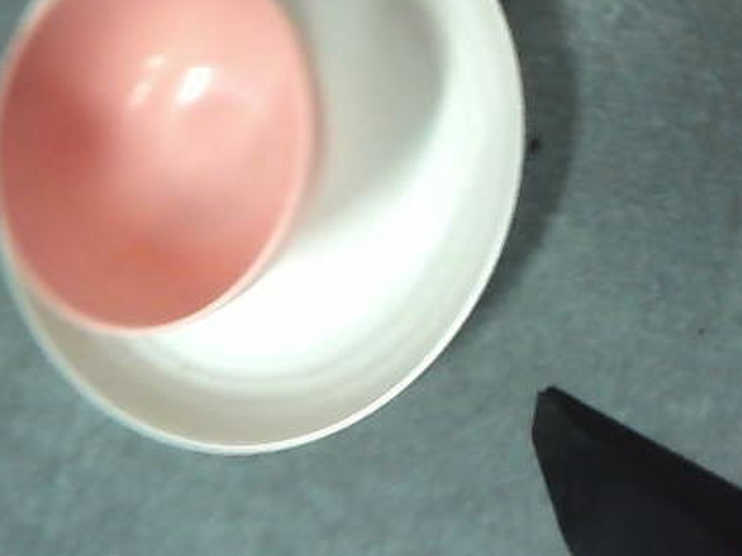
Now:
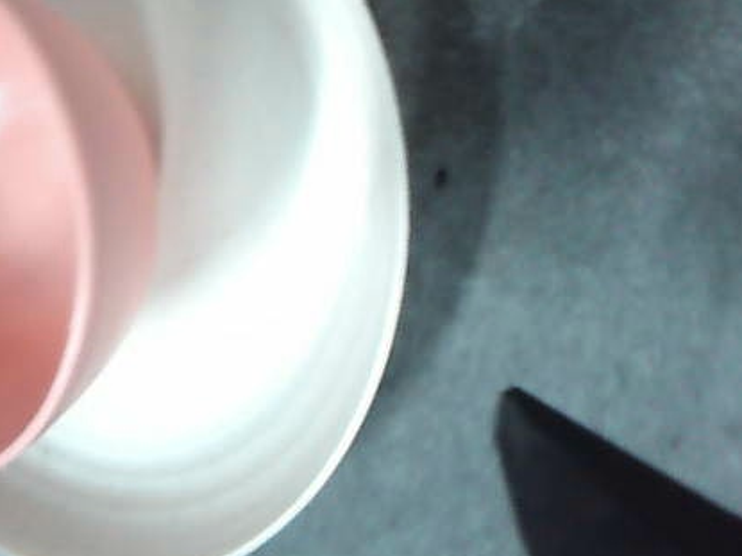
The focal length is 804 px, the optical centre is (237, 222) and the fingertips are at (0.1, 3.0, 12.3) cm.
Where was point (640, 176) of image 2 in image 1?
[679, 141]
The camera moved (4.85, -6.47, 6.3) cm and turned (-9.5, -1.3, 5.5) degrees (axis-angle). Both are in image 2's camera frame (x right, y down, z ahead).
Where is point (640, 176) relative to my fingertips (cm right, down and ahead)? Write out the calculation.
Same point in image 1: (679, 141)
Lens distortion: small
Corrected for the turn = (679, 141) rotated by (9.5, 1.3, -5.5) degrees = (703, -45)
Shift in y = -45 − 176 = -221 px
Pixels from centre = -45 − 222 = -267 px
Depth = (focal length × move down − pixels from centre × move ahead) / shift = (804 × (-6.47) − (-267) × 6.3) / (-221) = (-5201.88 − (-1682.1)) / (-221) = -3519.78 / (-221) = 15.9 cm
Right of the camera = (x − centre x) × depth / focal length = (640 − 237) × 15.9 / 804 = 8.0 cm
Down from the camera = (y − centre y) × depth / focal length = (176 − 222) × 15.9 / 804 = -0.9 cm
From the fingertips = (right, down, depth) − fingertips = (8.0, -0.9, 15.9) − (0.1, 3.0, 12.3) = (7.9, -3.9, 3.6) cm
Between the fingers? no
